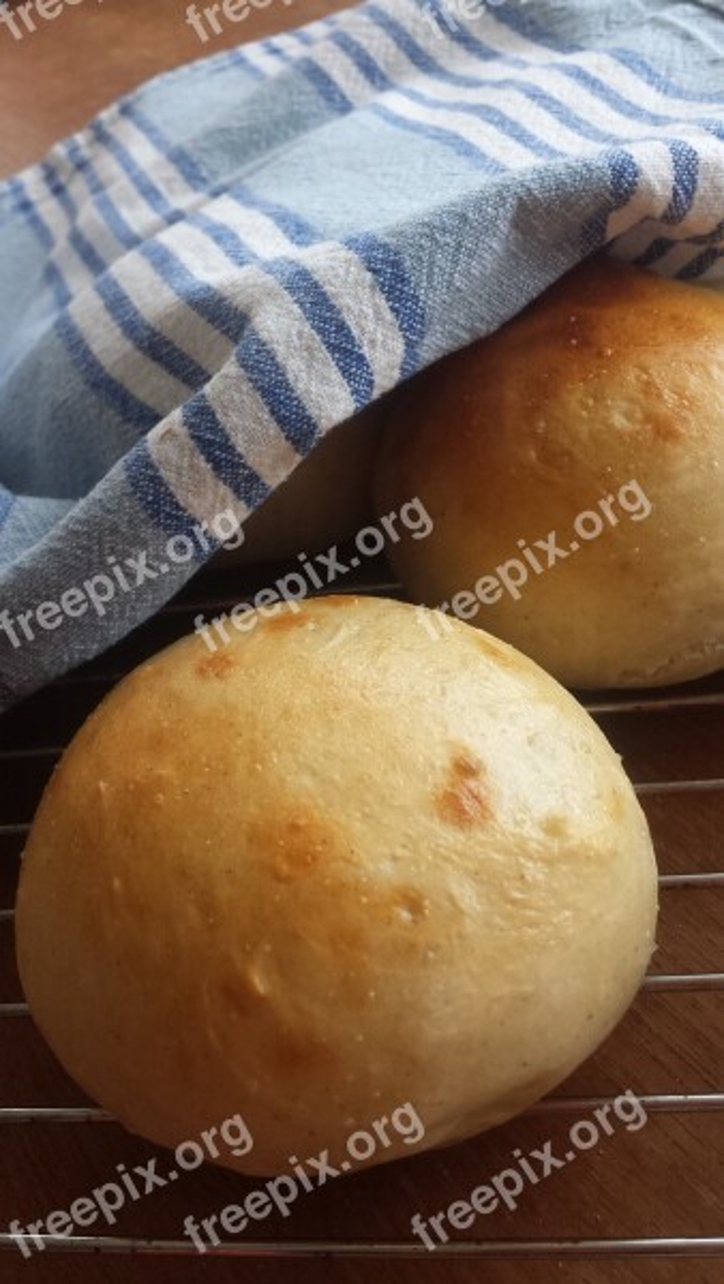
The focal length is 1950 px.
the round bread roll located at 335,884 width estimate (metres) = 0.098
